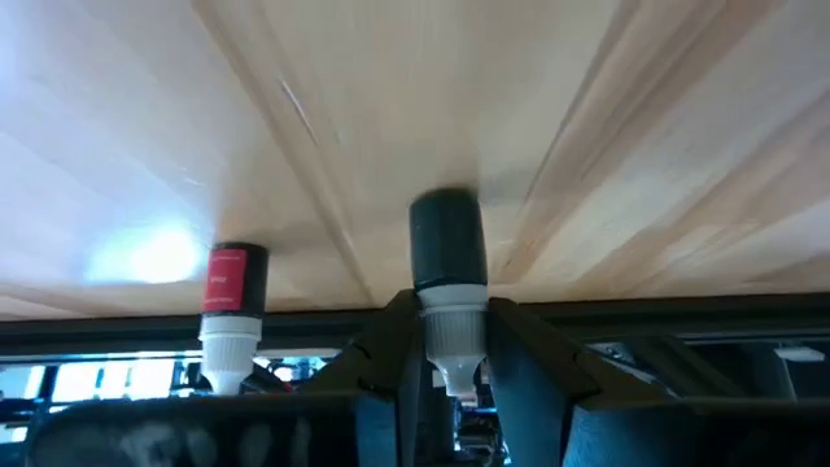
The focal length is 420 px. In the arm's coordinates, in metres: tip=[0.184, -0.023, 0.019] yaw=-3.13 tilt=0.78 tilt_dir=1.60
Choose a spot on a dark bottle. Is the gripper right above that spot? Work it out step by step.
Dark bottle: pixel (448, 243)
Spot straight below the gripper: (457, 310)
Error right in the image ≈ -0.002 m
Error up in the image ≈ 0.013 m
Image right, in the arm's axes = (cos(yaw), sin(yaw)) = (cos(-3.13), sin(-3.13)) = (-1.000, -0.012)
Image up, in the arm's axes = (-sin(yaw), cos(yaw)) = (0.012, -1.000)
Move = error right × image right + error up × image up = -0.002 × (-1.000, -0.012) + 0.013 × (0.012, -1.000) = (0.002, -0.013) m
New position = tip + move = (0.184, -0.023) + (0.002, -0.013) = (0.186, -0.036) m
Length of the move = √(0.002² + (-0.013)²) = 0.013 m
Lined up (within 0.02 m)? 0.013 < 0.02, so yes
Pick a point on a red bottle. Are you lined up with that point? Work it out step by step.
Red bottle: pixel (235, 278)
Spot straight below the gripper: (457, 310)
Error right in the image ≈ -0.067 m
Error up in the image ≈ -0.018 m (measured in the arm's xy plane; from this camera angle, the point appears above the landing spot)
Image right, in the arm's axes = (cos(yaw), sin(yaw)) = (cos(-3.13), sin(-3.13)) = (-1.000, -0.012)
Image up, in the arm's axes = (-sin(yaw), cos(yaw)) = (0.012, -1.000)
Move = error right × image right + error up × image up = -0.067 × (-1.000, -0.012) + (-0.018) × (0.012, -1.000) = (0.067, 0.019) m
New position = tip + move = (0.184, -0.023) + (0.067, 0.019) = (0.251, -0.004) m
Length of the move = √(0.067² + 0.019²) = 0.070 m
Lined up (within 0.02 m)? 0.070 ≥ 0.02, so no
